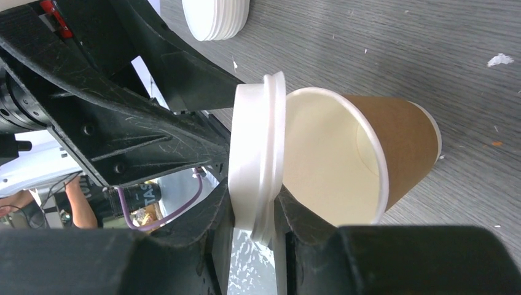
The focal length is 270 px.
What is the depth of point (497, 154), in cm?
15.1
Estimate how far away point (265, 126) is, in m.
0.119
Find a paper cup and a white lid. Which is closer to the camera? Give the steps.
Paper cup: pixel (362, 150), depth: about 21.5 cm
White lid: pixel (259, 107), depth: about 12.3 cm
Comparison: 12.3 < 21.5
Answer: white lid
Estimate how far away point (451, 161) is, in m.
0.171
